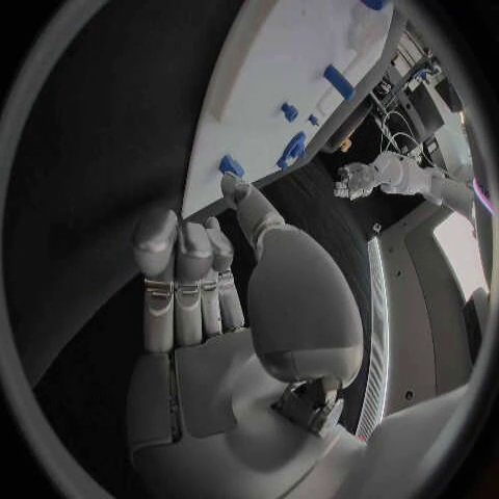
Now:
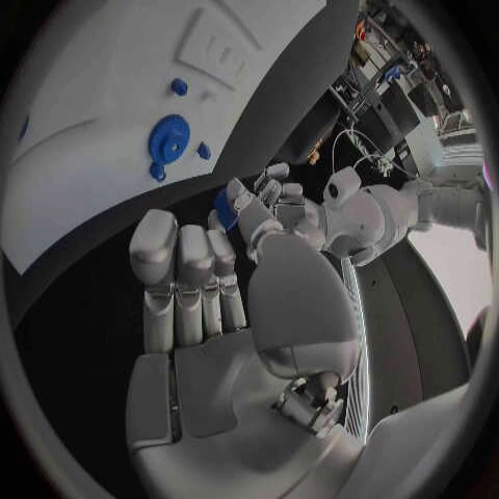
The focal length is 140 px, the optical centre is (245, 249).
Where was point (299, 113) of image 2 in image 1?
[345, 117]
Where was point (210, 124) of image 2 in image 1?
[307, 135]
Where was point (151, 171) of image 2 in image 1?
[279, 161]
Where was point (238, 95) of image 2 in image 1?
[324, 118]
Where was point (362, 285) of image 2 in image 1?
[388, 274]
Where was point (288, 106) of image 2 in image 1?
[341, 115]
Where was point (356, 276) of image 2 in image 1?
[382, 264]
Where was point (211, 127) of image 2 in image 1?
[307, 137]
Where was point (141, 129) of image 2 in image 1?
[289, 137]
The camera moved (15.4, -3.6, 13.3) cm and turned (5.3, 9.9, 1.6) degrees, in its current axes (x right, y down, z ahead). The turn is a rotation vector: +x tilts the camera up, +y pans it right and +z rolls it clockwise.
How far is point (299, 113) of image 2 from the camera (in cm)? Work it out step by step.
Match in image 1: (345, 117)
Lens distortion: too large to triangulate
Depth by eye ≈ 42.3 cm
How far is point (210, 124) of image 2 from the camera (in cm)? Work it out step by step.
Match in image 1: (307, 135)
Lens distortion: too large to triangulate
Depth by eye ≈ 19.3 cm
